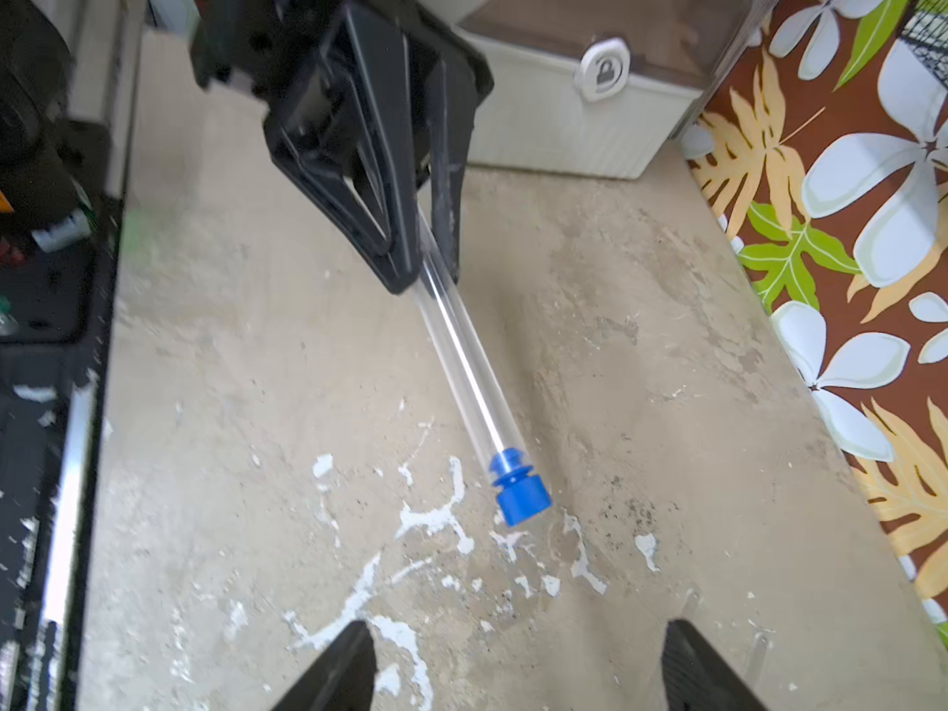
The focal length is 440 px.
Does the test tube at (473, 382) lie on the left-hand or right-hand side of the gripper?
Left.
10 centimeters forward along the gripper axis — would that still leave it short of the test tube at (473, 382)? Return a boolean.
false
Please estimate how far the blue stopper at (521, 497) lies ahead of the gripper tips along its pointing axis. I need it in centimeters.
Roughly 4.1 centimeters.
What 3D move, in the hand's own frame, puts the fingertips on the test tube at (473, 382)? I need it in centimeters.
Left by 1.5 centimeters / up by 2.7 centimeters / forward by 6.6 centimeters.
